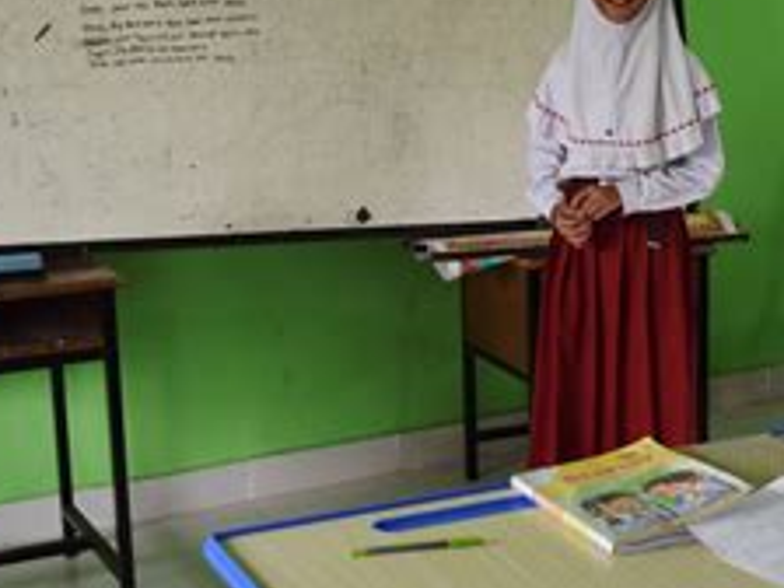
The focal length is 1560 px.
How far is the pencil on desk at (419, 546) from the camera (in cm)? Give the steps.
Edges: (353, 552), (485, 540)
Physical size: about 17.0 cm
Size in pixels = sqrt((485 - 353)^2 + (552 - 540)^2) = 133 px
Distance = focal length * physical size / size in pixels = 1560 * 17.0 / 133 = 199.4 cm
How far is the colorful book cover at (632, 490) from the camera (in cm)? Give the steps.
Edges: (511, 481), (752, 490)
Physical size: about 32.7 cm
Size in pixels = sqrt((752 - 511)^2 + (490 - 481)^2) = 241 px
Distance = focal length * physical size / size in pixels = 1560 * 32.7 / 241 = 211.7 cm
